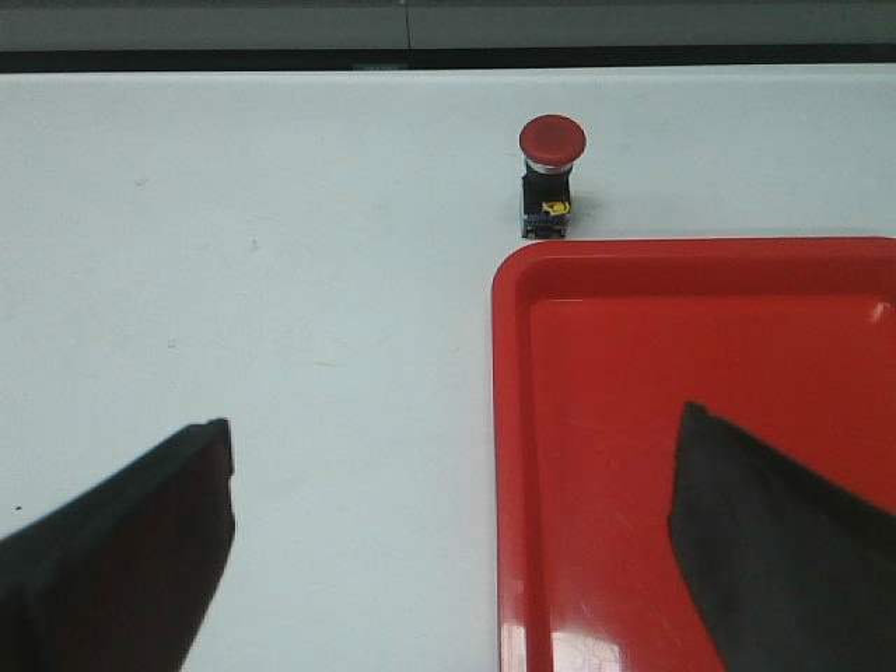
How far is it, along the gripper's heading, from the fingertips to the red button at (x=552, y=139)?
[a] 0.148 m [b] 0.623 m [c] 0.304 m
[c]
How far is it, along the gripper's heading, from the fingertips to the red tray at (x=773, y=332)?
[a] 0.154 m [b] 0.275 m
[b]
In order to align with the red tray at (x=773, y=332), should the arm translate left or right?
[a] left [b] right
[b]
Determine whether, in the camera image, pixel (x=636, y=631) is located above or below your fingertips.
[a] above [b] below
[b]
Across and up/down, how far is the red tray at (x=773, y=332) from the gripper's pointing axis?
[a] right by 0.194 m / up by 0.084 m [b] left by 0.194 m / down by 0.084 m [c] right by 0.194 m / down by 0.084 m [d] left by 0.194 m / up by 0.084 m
[c]
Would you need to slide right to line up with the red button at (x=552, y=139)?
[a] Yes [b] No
[a]
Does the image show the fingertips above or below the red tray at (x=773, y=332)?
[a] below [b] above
[a]
